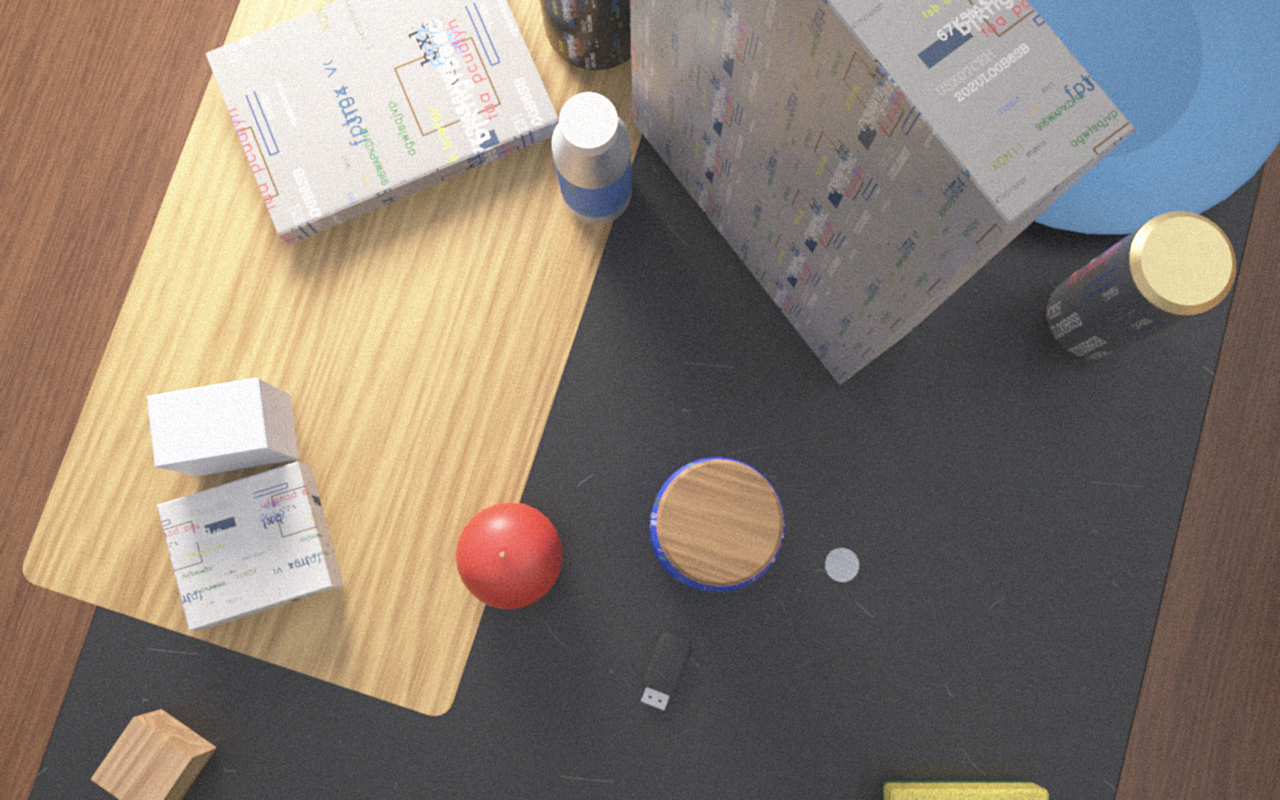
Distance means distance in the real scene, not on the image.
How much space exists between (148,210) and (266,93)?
0.797m

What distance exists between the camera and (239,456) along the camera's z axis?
679 mm

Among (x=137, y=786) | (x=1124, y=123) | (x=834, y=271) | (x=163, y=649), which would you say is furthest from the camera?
(x=163, y=649)

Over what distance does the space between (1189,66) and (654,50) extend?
1.188 ft

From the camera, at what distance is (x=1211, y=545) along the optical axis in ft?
4.580

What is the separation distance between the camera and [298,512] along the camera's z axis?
696 millimetres

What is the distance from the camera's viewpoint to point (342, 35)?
74.4 centimetres

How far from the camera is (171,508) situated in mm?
696

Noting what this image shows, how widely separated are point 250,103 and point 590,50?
0.207 m

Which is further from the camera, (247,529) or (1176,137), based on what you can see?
(1176,137)

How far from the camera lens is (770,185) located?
0.596 m

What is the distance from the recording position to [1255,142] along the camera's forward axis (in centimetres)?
73.6

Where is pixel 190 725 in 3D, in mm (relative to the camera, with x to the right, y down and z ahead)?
(-259, 188, 708)

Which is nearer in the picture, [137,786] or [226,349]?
[137,786]

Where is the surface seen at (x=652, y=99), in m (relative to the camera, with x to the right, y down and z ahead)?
(0.007, -0.167, 0.684)

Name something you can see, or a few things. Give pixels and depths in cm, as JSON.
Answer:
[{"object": "coin", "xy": [841, 565], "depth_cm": 71.9}, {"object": "book", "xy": [378, 103], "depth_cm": 73.8}]

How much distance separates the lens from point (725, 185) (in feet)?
2.189

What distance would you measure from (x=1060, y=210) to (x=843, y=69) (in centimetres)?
34.9
